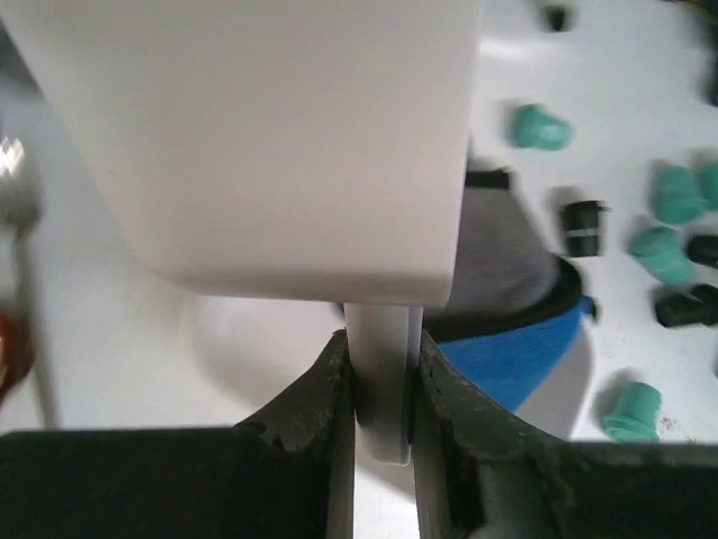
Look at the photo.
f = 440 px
* **camera-nearest of the spot at (671, 98) and the spot at (540, 241):** spot at (540, 241)
* **which farther the spot at (656, 458) vs the spot at (373, 417):** spot at (373, 417)
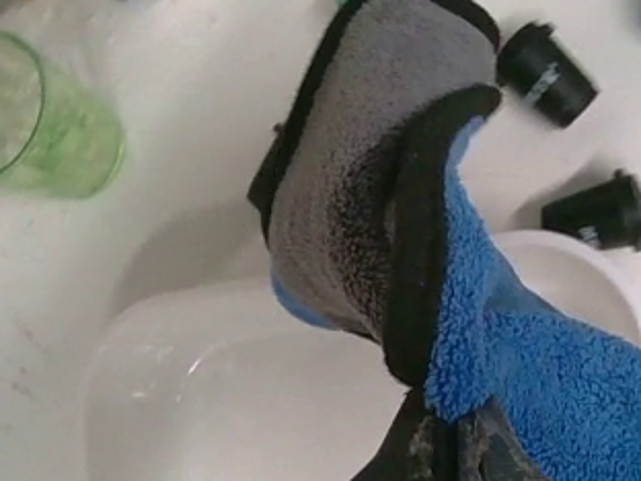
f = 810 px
* **camera-nearest of the spot at (629, 420) and the spot at (40, 179):** spot at (629, 420)
* **which farther the spot at (555, 428) vs the spot at (87, 459):** spot at (87, 459)
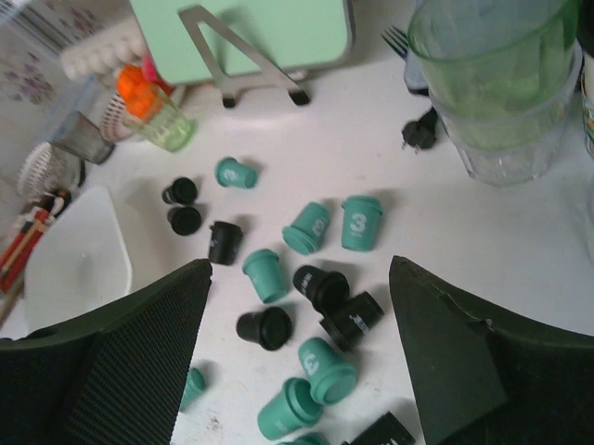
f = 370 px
* **camera-nearest of the spot at (222, 303) and the spot at (285, 100):** spot at (222, 303)
* **which farther the spot at (359, 151) vs the spot at (497, 212):** spot at (359, 151)
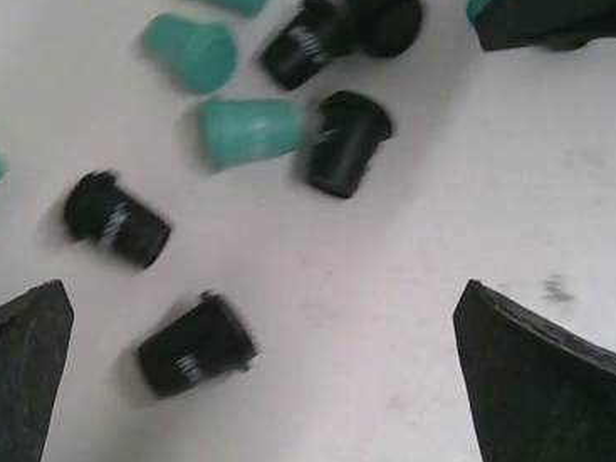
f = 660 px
* **camera-nearest of the spot at (141, 422) and the spot at (269, 220):** spot at (141, 422)
* **which farther the spot at (366, 370) vs the spot at (96, 111):** spot at (96, 111)
